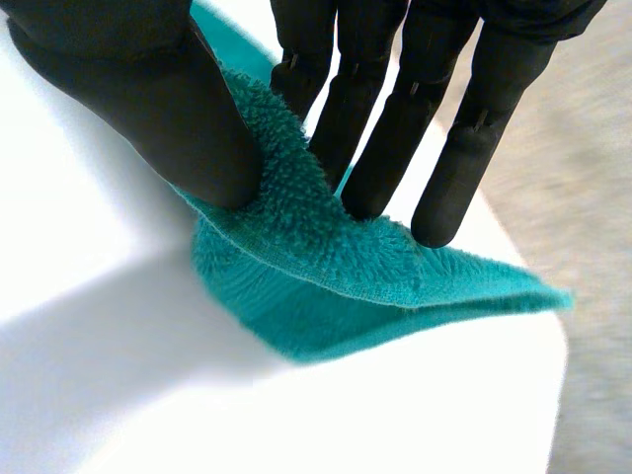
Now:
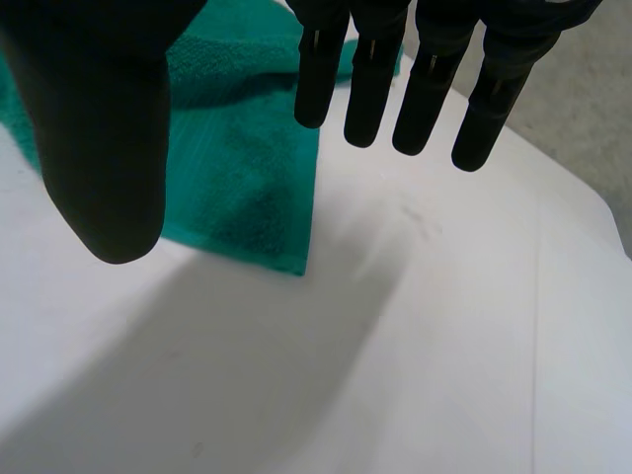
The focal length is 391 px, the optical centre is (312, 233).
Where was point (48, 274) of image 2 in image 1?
[144, 319]
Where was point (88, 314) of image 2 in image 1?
[160, 355]
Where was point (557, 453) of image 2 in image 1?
out of view
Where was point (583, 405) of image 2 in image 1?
out of view
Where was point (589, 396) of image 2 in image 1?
out of view
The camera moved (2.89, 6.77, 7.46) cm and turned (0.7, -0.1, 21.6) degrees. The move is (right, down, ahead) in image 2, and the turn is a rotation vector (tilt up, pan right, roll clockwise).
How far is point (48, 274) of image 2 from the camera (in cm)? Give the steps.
Same point in image 1: (144, 319)
Lens distortion: small
Without the rotation = (144, 319) rotated by (-0.7, 0.1, -21.6) degrees = (189, 380)
Shift in x = 189 - 48 = 141 px
Pixels from centre = 189 - 312 = -123 px
Depth = (focal length * move right - pixels from centre * move ahead) / shift = (391 * 2.89 - (-123) * 7.46) / 141 = (1129.99 - (-917.58)) / 141 = 2047.57 / 141 = 14.5 cm
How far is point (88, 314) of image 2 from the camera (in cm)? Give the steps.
Same point in image 1: (160, 355)
Lens distortion: small
Without the rotation = (160, 355) rotated by (-0.7, 0.1, -21.6) degrees = (217, 408)
Shift in x = 217 - 88 = 129 px
Pixels from centre = 217 - 312 = -95 px
Depth = (focal length * move right - pixels from centre * move ahead) / shift = (391 * 2.89 - (-95) * 7.46) / 129 = (1129.99 - (-708.7)) / 129 = 1838.69 / 129 = 14.3 cm
